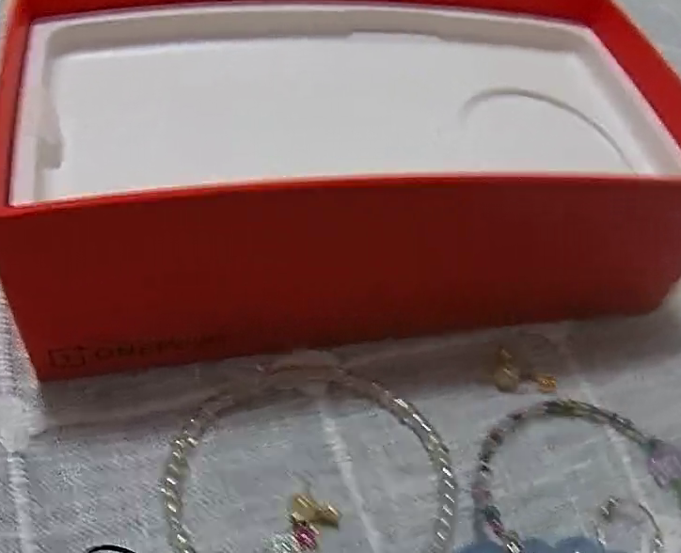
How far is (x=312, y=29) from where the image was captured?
0.183 metres

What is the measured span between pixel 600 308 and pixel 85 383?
0.136 metres

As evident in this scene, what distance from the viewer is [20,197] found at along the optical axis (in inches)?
4.96

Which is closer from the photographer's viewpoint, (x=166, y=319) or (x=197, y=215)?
(x=197, y=215)

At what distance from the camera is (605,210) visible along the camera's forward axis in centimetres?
14.4

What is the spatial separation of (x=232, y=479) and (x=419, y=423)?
4.5cm

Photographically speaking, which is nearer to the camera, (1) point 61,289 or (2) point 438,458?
(1) point 61,289

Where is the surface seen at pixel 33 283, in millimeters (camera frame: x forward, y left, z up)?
(120, 58, 0)

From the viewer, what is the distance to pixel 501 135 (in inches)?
6.97

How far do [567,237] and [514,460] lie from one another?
5.3 centimetres

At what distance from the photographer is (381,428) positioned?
0.154m

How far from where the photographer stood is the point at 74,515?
12.7 centimetres

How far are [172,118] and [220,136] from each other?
0.043 feet

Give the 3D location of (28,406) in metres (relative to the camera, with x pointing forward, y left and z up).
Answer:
(0.141, 0.070, -0.028)

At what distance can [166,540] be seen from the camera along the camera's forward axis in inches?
5.03

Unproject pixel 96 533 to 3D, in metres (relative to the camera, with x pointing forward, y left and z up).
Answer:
(0.126, 0.050, -0.051)

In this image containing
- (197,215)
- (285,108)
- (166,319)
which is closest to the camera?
(197,215)

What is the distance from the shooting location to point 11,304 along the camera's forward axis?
123mm

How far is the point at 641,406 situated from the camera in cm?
17.1

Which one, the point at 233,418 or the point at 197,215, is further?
the point at 233,418

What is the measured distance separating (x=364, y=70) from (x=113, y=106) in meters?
0.066

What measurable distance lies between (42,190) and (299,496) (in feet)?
0.277

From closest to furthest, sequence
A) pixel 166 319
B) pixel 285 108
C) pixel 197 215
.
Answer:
pixel 197 215 < pixel 166 319 < pixel 285 108
